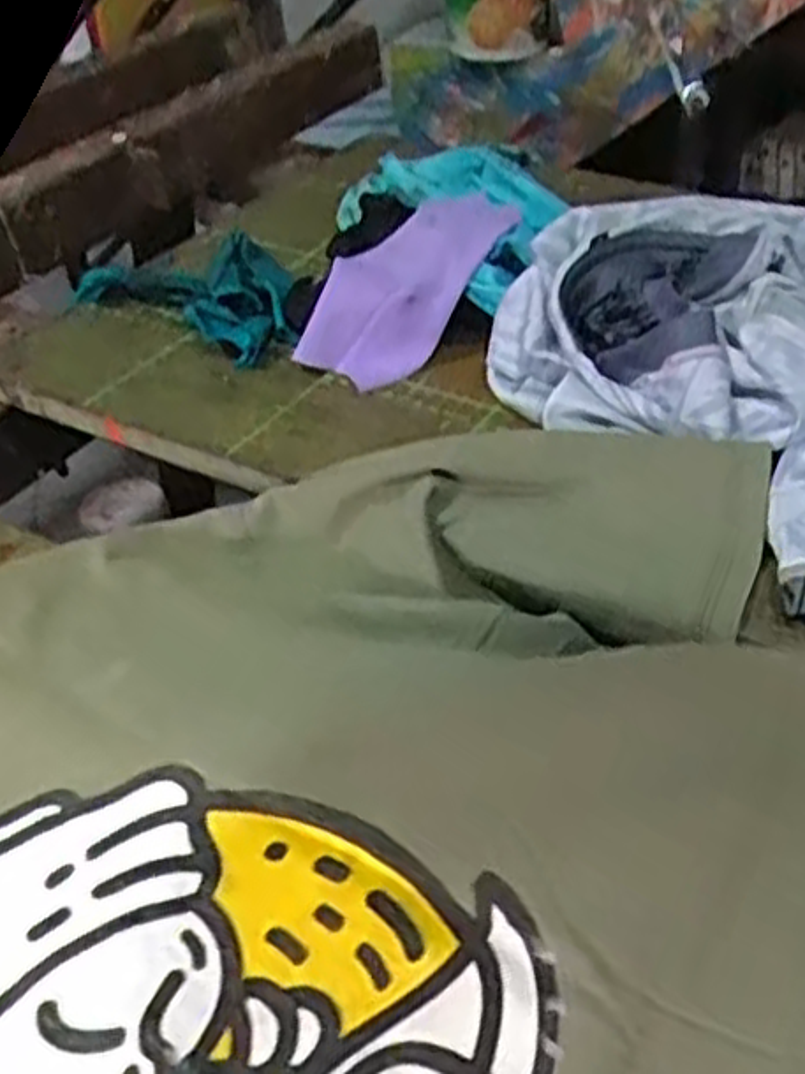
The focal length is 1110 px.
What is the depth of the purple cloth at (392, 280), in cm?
63.3
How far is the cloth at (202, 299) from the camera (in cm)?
66.5
